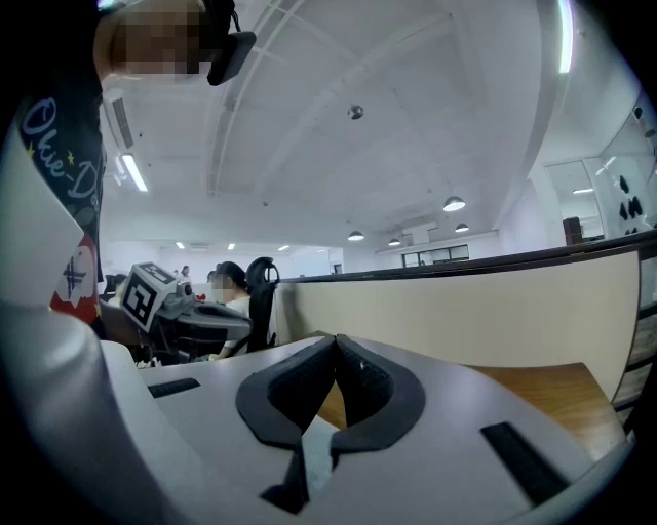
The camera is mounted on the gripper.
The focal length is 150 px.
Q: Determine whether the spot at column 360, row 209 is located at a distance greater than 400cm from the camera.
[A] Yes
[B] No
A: [A]
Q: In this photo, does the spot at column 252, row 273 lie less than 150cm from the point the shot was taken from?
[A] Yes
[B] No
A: [A]
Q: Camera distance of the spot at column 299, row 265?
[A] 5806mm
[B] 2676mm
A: [A]
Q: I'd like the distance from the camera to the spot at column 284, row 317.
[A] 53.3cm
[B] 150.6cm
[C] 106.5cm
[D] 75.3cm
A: [C]
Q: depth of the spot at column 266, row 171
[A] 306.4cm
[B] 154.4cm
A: [A]
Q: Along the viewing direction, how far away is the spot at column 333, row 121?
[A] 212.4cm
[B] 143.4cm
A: [A]
